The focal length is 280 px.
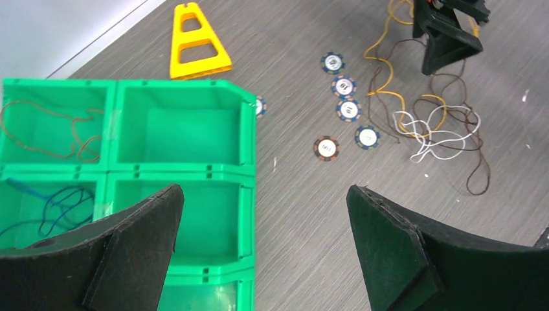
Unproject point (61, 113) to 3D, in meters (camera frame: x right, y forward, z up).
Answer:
(-0.326, 0.423, 0.066)

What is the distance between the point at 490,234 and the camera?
430 mm

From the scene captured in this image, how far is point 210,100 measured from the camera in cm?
40.9

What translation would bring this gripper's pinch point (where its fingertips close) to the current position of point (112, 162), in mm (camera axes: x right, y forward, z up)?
(-195, 192, 10)

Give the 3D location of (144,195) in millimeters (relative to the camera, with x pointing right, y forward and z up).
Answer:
(-192, 410, -59)

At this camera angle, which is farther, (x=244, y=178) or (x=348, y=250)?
(x=348, y=250)

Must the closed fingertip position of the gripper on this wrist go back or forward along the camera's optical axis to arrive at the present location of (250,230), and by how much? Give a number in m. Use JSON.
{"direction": "forward", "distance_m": 0.228}

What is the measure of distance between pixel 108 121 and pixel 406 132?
0.43m

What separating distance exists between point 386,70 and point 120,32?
1.490ft

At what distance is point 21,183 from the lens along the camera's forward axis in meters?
0.38

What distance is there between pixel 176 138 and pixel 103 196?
5.23 inches

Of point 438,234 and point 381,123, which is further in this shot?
point 381,123

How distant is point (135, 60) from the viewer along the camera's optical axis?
0.45m

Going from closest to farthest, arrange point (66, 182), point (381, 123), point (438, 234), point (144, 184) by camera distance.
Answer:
point (438, 234) → point (66, 182) → point (144, 184) → point (381, 123)

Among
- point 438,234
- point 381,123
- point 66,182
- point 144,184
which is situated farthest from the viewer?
point 381,123

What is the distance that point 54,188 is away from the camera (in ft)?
1.31

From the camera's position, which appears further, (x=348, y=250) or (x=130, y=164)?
(x=348, y=250)

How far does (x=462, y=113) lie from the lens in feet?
1.52

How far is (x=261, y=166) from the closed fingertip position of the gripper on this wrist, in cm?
28.1

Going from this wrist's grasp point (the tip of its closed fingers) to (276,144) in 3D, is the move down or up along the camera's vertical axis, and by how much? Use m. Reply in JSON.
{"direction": "up", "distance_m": 0.037}

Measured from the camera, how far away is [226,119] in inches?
17.21

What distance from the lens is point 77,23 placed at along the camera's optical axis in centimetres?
42.6

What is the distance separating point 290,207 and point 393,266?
0.33 meters

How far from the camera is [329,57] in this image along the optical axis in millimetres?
467

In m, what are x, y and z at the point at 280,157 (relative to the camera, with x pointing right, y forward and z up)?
(0.010, 0.434, -0.002)

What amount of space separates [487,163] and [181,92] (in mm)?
488

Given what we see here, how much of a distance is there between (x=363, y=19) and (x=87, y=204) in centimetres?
53.2
